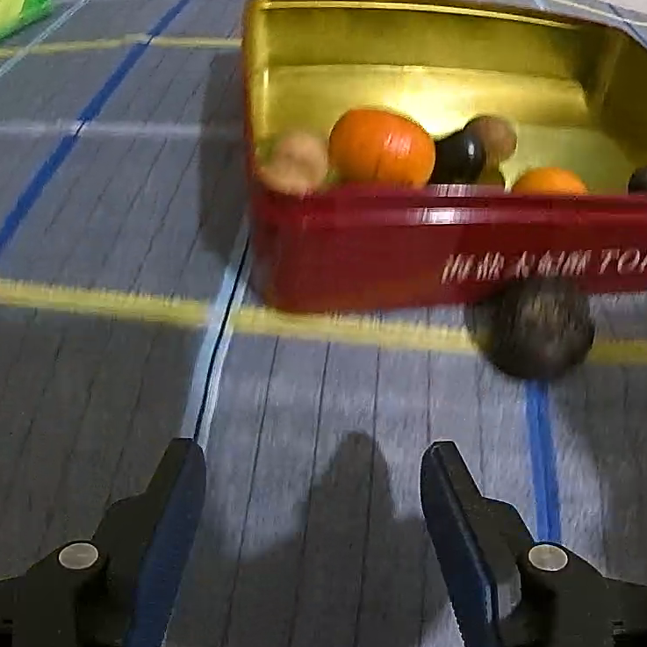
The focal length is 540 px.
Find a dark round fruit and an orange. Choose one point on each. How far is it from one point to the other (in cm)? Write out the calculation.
Dark round fruit: pixel (534, 329), depth ≈ 15.8 cm
Orange: pixel (377, 147), depth ≈ 19.4 cm
Difference across the image ≈ 8.0 cm
Depth difference = 19.4 - 15.8 = 3.6 cm
Total distance = √(difference across the image² + depth difference²) = √(8.0² + 3.6²) = 8.8 cm
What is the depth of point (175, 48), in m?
0.312
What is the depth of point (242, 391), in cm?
16.2
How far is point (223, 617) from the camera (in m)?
0.120
